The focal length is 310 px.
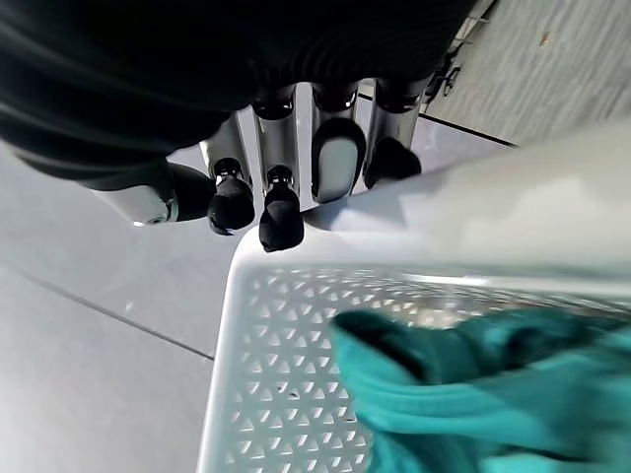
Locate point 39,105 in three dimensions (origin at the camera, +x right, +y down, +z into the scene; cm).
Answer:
(-3.9, -2.2, 4.7)

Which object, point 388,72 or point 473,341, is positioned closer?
point 388,72

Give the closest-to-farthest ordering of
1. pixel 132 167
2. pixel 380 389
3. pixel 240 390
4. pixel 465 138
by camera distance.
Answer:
pixel 132 167 → pixel 380 389 → pixel 240 390 → pixel 465 138

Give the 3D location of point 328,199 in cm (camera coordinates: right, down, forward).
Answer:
(1.0, -1.8, 11.4)

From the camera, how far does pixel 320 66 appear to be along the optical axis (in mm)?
66

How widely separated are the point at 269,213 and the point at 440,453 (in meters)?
0.141

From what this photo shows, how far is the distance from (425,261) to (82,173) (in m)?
0.092

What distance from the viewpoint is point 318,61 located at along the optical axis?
0.211 ft

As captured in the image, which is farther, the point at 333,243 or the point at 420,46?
the point at 333,243

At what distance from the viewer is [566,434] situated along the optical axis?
0.104m

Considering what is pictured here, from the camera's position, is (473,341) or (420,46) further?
(473,341)

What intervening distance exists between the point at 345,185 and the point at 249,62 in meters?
0.056

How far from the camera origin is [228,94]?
0.061 m

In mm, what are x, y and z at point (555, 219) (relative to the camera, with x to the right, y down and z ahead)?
(61, -7, 76)

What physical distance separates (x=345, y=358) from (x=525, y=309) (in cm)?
8.0

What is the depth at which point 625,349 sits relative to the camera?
0.344 feet

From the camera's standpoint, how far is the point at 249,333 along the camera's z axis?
18.2 cm

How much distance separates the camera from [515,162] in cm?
8.0

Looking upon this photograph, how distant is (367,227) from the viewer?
102 mm

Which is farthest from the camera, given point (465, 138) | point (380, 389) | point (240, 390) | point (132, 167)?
point (465, 138)

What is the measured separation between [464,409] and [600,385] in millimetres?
45

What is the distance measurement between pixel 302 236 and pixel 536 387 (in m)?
0.097

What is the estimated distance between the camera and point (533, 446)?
105 mm
